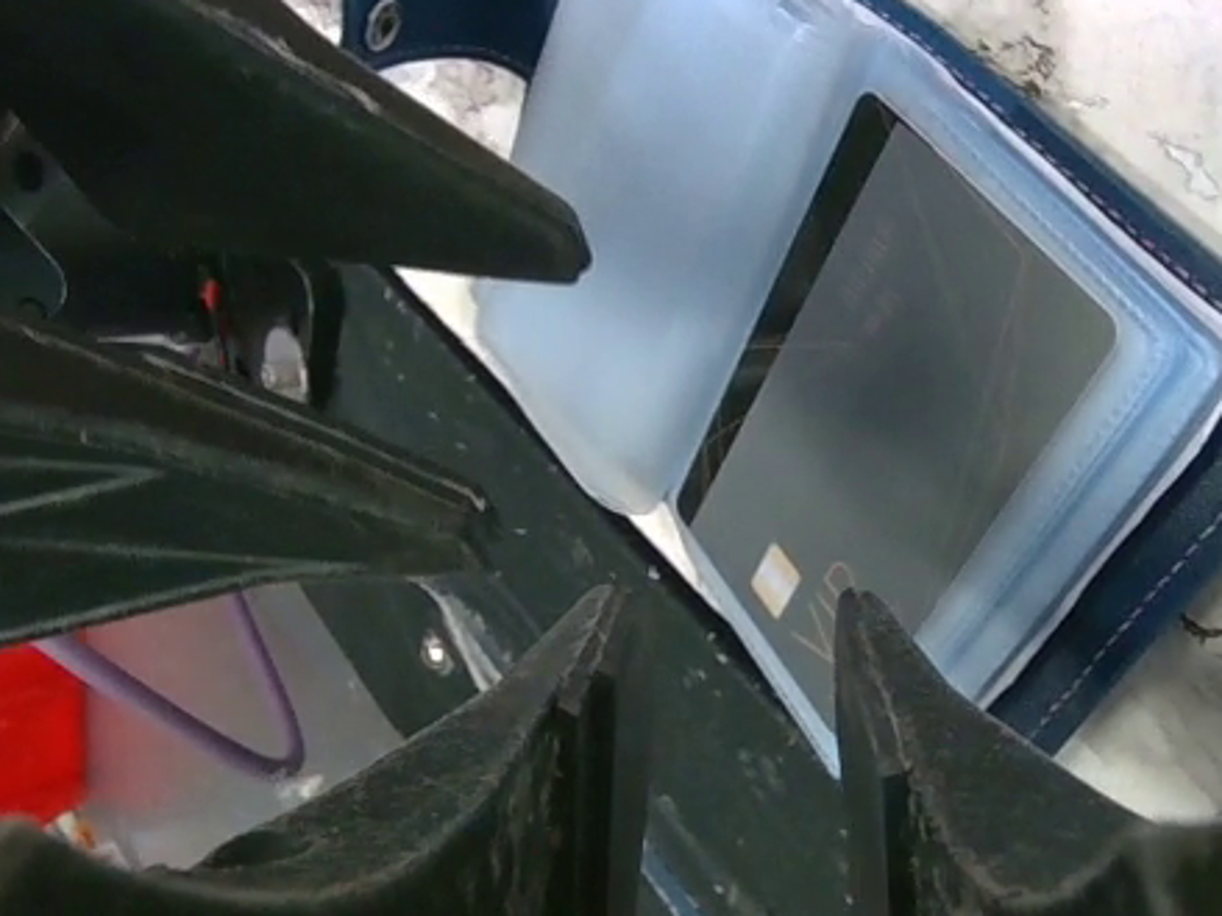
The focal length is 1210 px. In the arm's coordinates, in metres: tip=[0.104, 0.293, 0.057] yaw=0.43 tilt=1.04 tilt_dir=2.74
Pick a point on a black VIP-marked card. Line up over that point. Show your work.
Black VIP-marked card: pixel (928, 349)
Spot straight below the gripper: (937, 561)
Gap right in the image ≈ -0.001 m
Gap up in the image ≈ 0.030 m
Image right, in the arm's axes = (cos(yaw), sin(yaw)) = (cos(0.43), sin(0.43)) = (0.909, 0.417)
Image up, in the arm's axes = (-sin(yaw), cos(yaw)) = (-0.417, 0.909)
Move = gap right × image right + gap up × image up = -0.001 × (0.909, 0.417) + 0.030 × (-0.417, 0.909) = (-0.013, 0.027) m
Goal = tip + move = (0.104, 0.293) + (-0.013, 0.027) = (0.091, 0.320) m
Distance to move = √((-0.013)² + 0.027²) = 0.030 m
Lined up before moving (within 0.02 m)? 0.030 ≥ 0.02, so no
